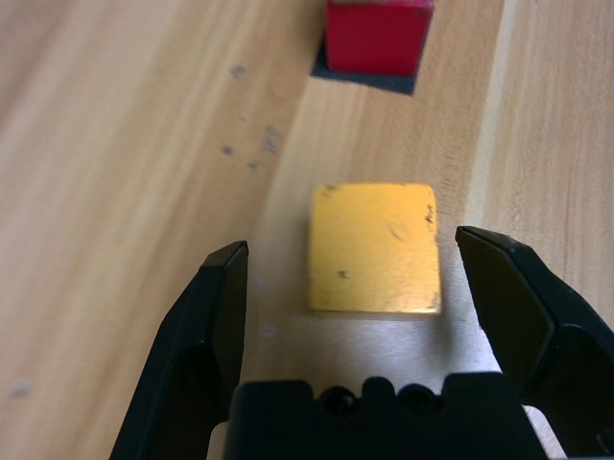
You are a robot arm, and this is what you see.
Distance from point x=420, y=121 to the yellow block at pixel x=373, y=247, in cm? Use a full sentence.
The direct distance between the yellow block at pixel x=373, y=247 and point x=420, y=121 works out to 8.2 centimetres.
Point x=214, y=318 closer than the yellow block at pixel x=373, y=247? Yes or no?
yes
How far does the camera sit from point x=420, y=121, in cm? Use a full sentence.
From the viewpoint of this photo, point x=420, y=121 is 16.9 centimetres away.
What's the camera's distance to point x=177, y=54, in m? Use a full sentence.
From the viewpoint of this photo, point x=177, y=54 is 0.187 metres away.
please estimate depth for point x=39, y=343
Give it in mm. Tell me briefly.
Point x=39, y=343 sits 151 millimetres from the camera.
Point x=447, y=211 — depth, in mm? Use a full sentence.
The estimated depth of point x=447, y=211 from the camera is 157 millimetres.
